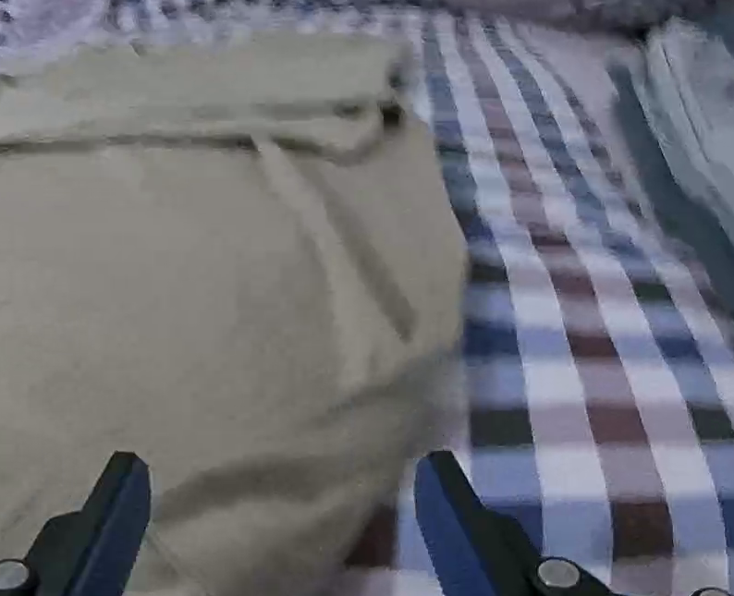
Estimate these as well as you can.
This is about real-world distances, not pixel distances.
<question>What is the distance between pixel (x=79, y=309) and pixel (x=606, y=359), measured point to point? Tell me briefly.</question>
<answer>Straight line: 0.259 metres.</answer>
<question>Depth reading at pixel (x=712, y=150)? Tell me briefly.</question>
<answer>About 0.328 metres from the camera.</answer>
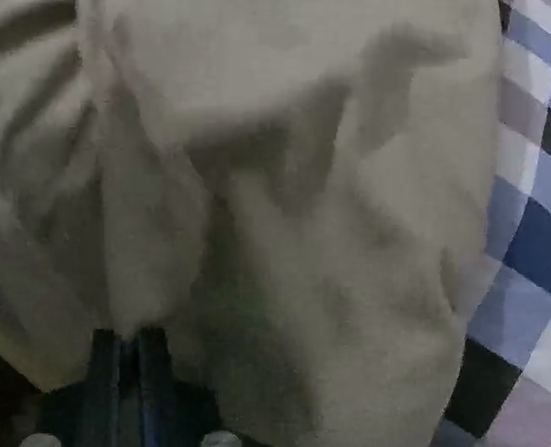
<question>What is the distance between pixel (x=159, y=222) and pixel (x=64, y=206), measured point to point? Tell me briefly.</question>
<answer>Straight line: 0.051 metres.</answer>
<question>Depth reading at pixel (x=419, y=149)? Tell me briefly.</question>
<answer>About 0.136 metres from the camera.</answer>
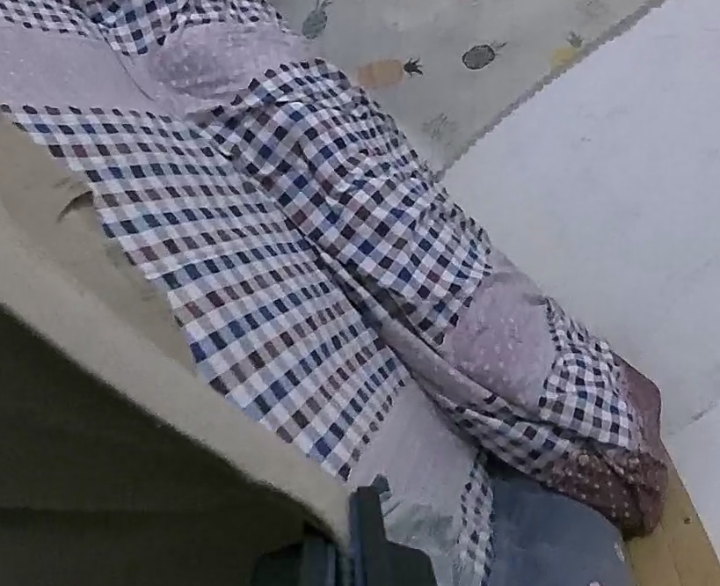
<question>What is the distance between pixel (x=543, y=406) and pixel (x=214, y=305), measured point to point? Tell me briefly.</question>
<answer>Straight line: 0.710 metres.</answer>
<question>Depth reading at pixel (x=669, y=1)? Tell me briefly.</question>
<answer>About 1.239 metres from the camera.</answer>
